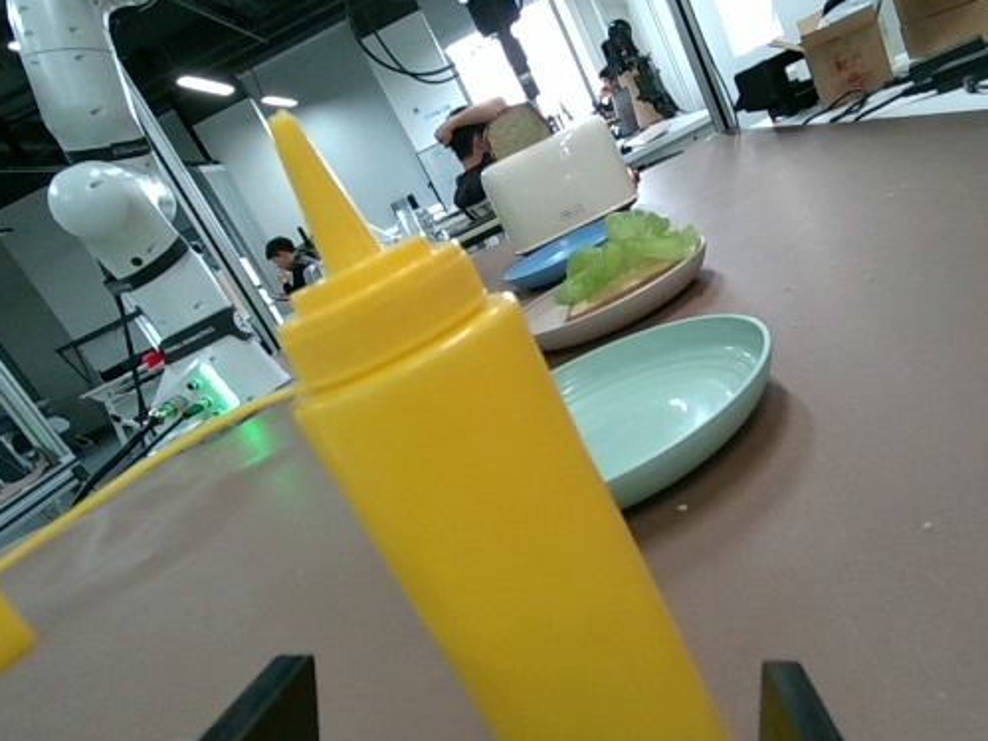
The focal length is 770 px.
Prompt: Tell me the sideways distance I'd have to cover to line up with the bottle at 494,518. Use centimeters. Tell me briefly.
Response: 0.8 cm left or so.

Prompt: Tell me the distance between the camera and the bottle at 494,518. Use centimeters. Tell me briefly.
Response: It's 13.6 cm away.

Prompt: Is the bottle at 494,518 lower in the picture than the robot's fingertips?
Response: No.

